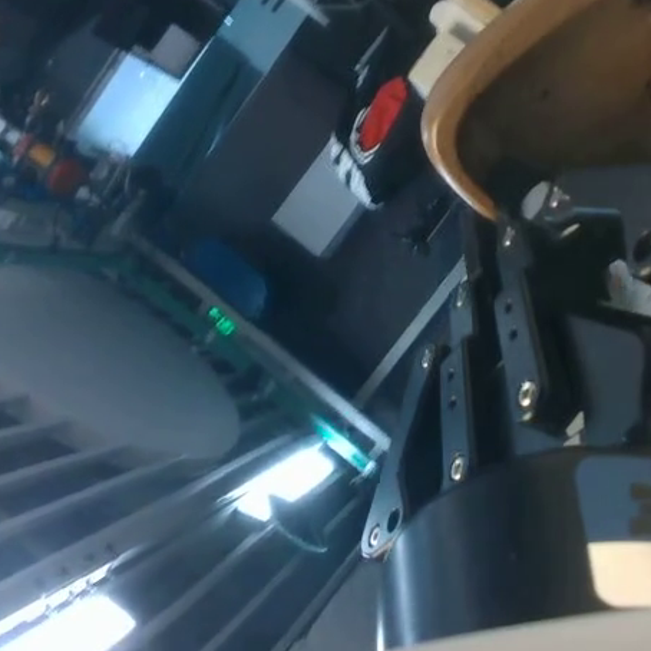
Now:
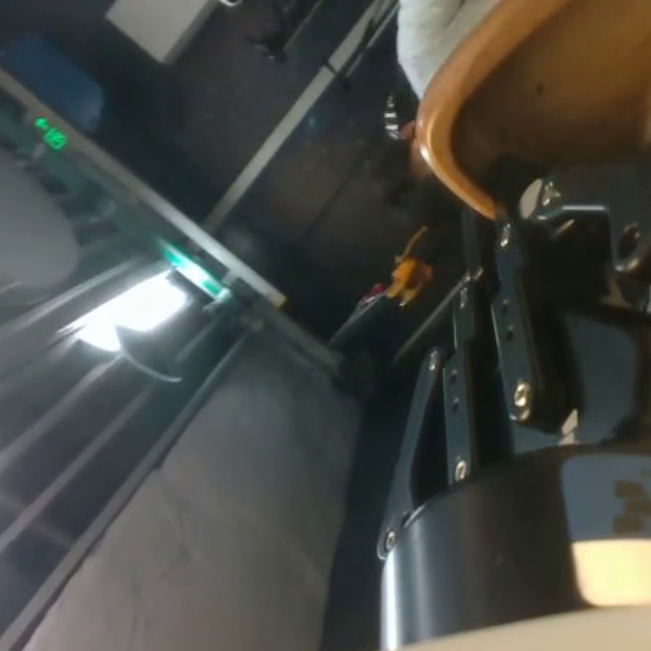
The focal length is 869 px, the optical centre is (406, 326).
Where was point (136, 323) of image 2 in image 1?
[288, 493]
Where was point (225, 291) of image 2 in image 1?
[371, 464]
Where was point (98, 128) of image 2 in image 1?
[262, 315]
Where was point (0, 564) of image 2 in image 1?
out of view
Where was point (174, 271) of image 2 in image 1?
[325, 445]
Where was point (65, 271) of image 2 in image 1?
[227, 445]
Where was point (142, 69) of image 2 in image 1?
[302, 263]
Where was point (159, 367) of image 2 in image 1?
[308, 537]
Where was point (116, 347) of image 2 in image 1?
[269, 516]
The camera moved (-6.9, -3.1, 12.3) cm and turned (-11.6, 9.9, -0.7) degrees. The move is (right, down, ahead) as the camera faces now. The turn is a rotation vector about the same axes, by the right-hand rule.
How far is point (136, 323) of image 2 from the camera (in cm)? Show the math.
In image 1: (288, 493)
Lens distortion: small
With the camera's turn undone = (288, 493) rotated by (11.6, -9.9, 0.7) degrees = (132, 315)
Parallax in y = 315 - 323 = -8 px, too small to triangulate
Depth ≈ 395.1 cm
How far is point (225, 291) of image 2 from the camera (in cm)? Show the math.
In image 1: (371, 464)
Lens distortion: small
With the camera's turn undone = (371, 464) rotated by (11.6, -9.9, 0.7) degrees = (218, 286)
Parallax in x = 218 - 225 = -7 px, too small to triangulate
Depth ≈ 468.6 cm
